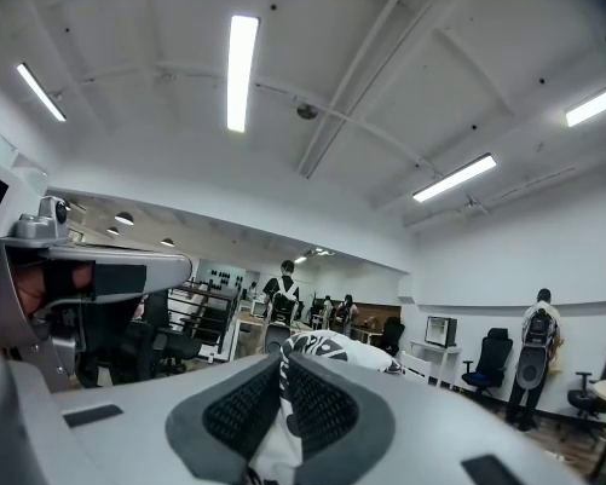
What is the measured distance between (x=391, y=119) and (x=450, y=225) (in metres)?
2.264

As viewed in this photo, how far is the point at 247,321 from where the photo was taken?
7.661 ft

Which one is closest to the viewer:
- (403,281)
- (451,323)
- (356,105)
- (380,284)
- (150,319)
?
(150,319)

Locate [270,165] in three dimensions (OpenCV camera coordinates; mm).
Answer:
(-546, -1342, 3022)

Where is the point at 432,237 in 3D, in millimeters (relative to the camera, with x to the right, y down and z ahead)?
(2587, -138, 3292)

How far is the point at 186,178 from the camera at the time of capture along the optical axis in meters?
2.542

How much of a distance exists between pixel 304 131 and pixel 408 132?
1384 millimetres

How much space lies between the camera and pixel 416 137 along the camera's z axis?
205.9cm

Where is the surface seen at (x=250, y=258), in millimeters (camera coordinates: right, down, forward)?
(-1488, 441, 5070)

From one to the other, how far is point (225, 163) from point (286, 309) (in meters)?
2.477

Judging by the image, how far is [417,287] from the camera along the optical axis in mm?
3339

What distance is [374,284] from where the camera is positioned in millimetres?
4606

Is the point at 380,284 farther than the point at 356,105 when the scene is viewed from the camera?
Yes

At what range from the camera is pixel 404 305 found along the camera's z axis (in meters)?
3.566

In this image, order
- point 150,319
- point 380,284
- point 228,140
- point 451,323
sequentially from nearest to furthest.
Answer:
point 150,319 < point 451,323 < point 228,140 < point 380,284

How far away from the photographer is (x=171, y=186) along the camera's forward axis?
7.998ft

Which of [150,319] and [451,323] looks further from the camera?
[451,323]

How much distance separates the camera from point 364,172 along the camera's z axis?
2.955 m

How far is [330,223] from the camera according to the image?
3135 mm

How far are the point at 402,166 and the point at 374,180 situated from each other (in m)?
0.578

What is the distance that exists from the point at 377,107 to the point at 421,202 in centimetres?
201.0

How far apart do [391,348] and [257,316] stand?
2778mm
